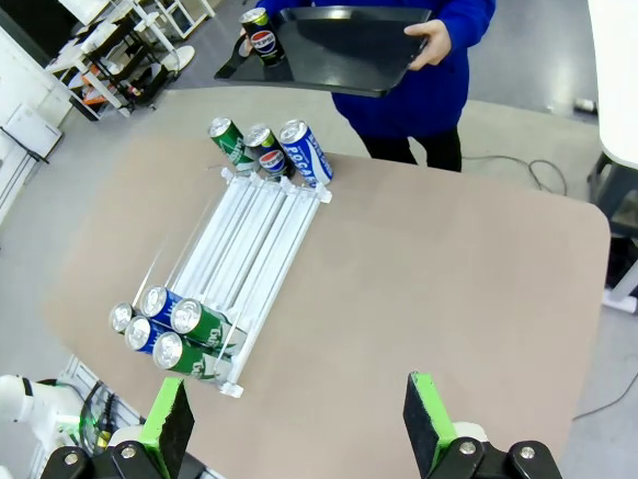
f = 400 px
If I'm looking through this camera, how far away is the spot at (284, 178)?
It's 71.9 cm away.
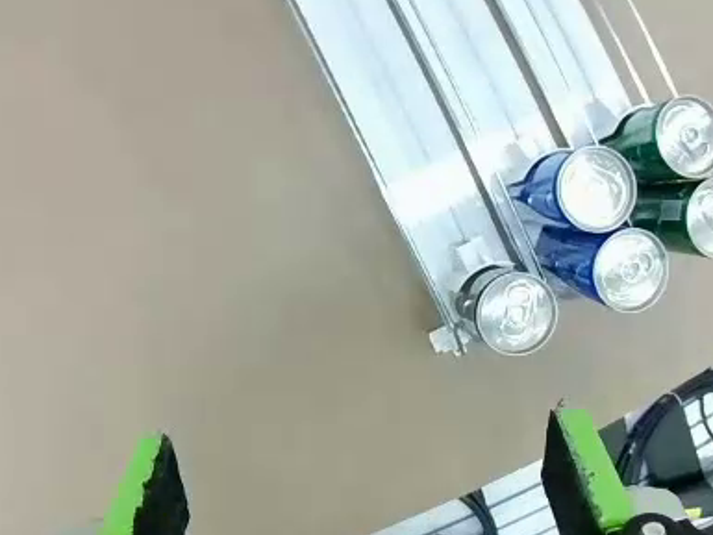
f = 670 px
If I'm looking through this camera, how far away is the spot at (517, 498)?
It's 70.2 cm away.
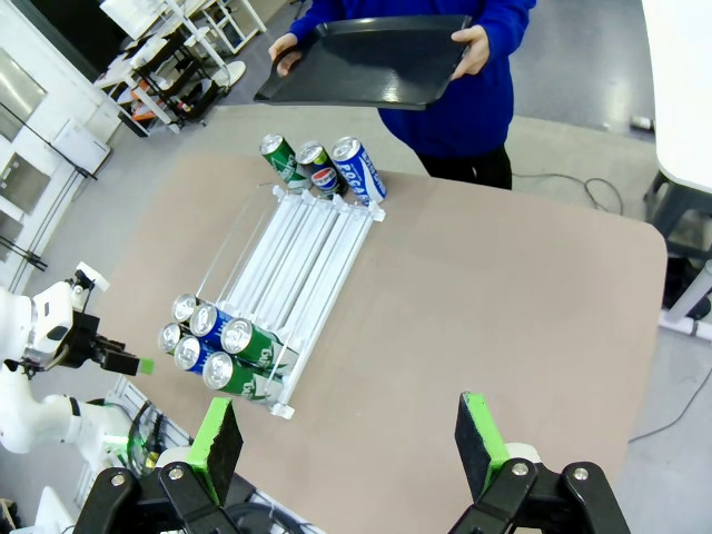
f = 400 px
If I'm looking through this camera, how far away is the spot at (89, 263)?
It's 258.7 cm away.
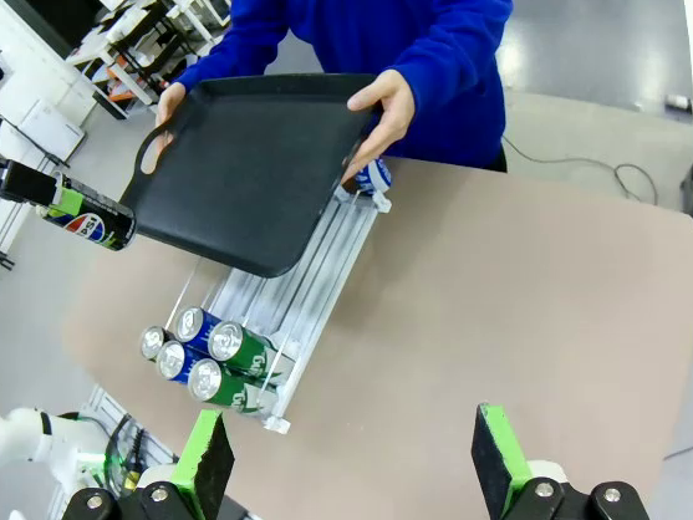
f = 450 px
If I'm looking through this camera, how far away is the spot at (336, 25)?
It's 65.6 cm away.
